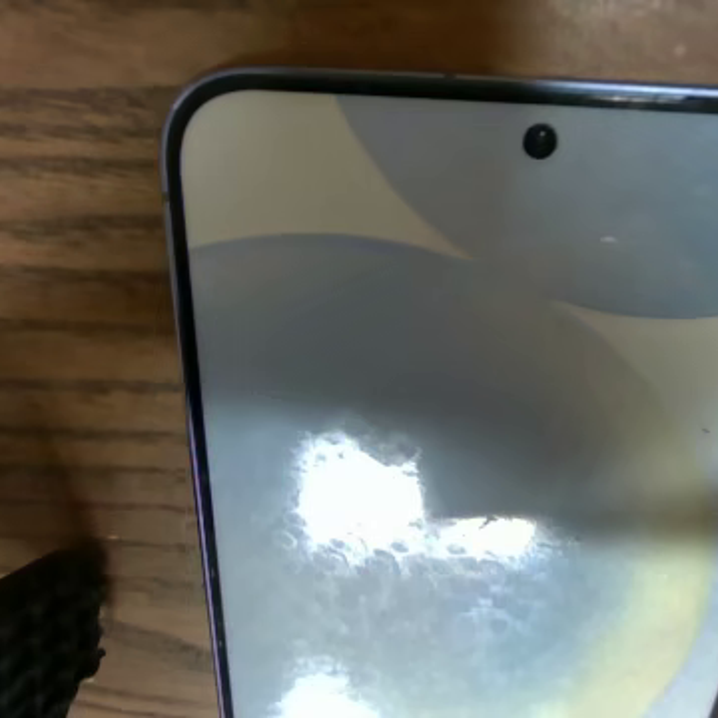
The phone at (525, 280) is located 5.2 cm from the end effector's fingertips.
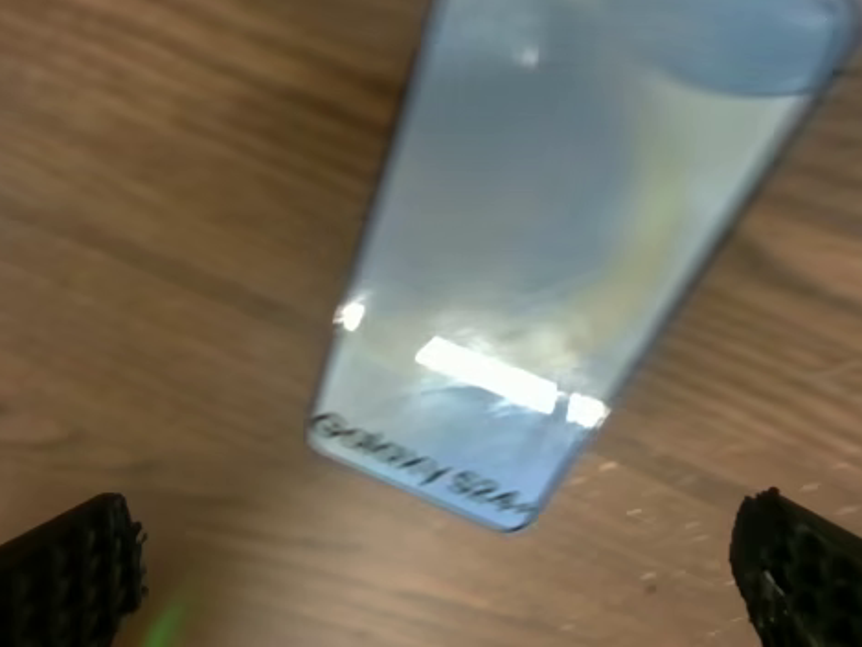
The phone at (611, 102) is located 9.4 cm from the end effector's fingertips.
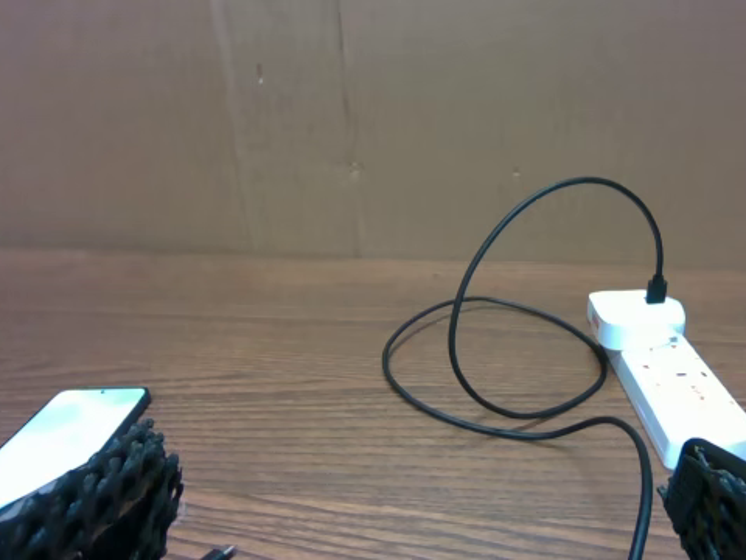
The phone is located 38.2 cm from the end effector's fingertips.
